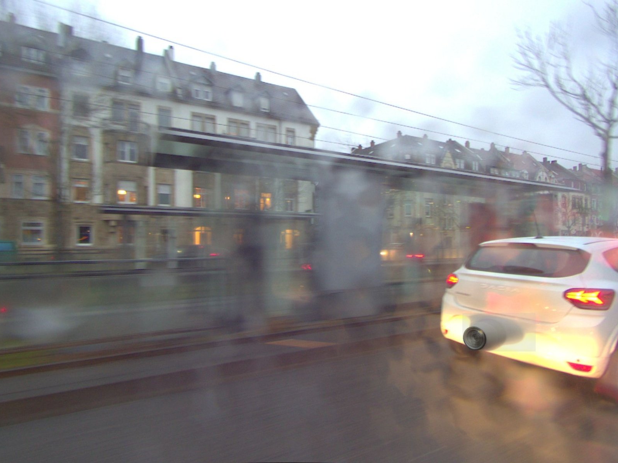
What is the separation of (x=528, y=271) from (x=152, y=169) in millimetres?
35967

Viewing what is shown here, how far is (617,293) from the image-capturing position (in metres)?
3.66

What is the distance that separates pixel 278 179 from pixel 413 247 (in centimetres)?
401

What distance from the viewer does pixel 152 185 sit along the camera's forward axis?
34.7 m

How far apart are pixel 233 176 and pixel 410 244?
3386 millimetres

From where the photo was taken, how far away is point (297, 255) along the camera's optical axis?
640cm

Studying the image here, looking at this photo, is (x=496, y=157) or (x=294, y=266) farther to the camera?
(x=496, y=157)

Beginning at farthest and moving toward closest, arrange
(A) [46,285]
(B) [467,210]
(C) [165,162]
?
(A) [46,285], (B) [467,210], (C) [165,162]

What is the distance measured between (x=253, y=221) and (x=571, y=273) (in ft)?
12.5

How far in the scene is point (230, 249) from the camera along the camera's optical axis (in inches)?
193

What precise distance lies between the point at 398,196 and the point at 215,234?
3.05m

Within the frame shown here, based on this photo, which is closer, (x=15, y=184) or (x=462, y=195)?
(x=462, y=195)

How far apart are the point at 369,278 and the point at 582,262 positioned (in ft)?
9.88

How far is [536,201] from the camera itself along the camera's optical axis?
948 centimetres

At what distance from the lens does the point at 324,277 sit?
18.6 ft

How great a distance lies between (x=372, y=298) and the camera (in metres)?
6.05

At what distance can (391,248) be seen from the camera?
6.16 m

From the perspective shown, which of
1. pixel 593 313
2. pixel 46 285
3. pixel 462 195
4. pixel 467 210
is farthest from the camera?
pixel 46 285

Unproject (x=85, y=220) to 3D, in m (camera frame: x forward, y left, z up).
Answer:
(31.66, 19.11, 0.92)

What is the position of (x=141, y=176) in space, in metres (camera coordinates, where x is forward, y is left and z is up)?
(33.44, 15.01, 4.71)

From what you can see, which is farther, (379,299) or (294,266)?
(379,299)

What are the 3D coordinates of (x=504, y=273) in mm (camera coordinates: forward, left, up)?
(3457, -1722, -358)

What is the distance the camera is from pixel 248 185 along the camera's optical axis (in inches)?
217
